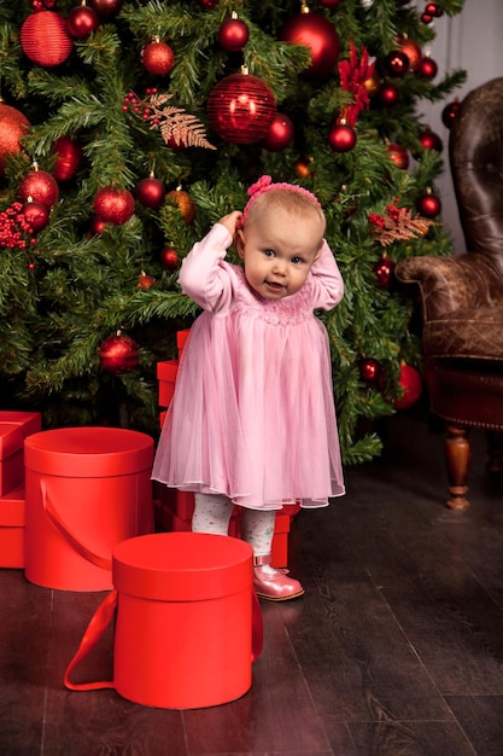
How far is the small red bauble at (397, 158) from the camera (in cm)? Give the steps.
Edges: (391, 144), (406, 169)
True size ≈ 9.4 cm
Size in the image = √((406 − 391)² + (169 − 144)²) = 29 px
Focal length ≈ 1120 px
Distance from the camera = focal length × true size / size in the image = 1120 × 9.4 / 29 = 363.0 cm
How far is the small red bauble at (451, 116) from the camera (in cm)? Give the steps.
Edges: (457, 98), (444, 126)
True size ≈ 10.4 cm
Size in the image = √((457 − 444)² + (126 − 98)²) = 31 px
Distance from the camera = focal length × true size / size in the image = 1120 × 10.4 / 31 = 375.7 cm
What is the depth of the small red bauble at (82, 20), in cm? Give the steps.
Edges: (70, 33), (95, 12)
True size ≈ 8.5 cm
Size in the image = √((95 − 70)² + (33 − 12)²) = 33 px
Distance from the camera = focal length × true size / size in the image = 1120 × 8.5 / 33 = 288.5 cm
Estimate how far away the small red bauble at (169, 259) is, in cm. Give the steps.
Edges: (170, 246), (170, 269)
True size ≈ 6.4 cm
Size in the image = 269 − 246 = 23 px
Distance from the camera = focal length × true size / size in the image = 1120 × 6.4 / 23 = 311.7 cm
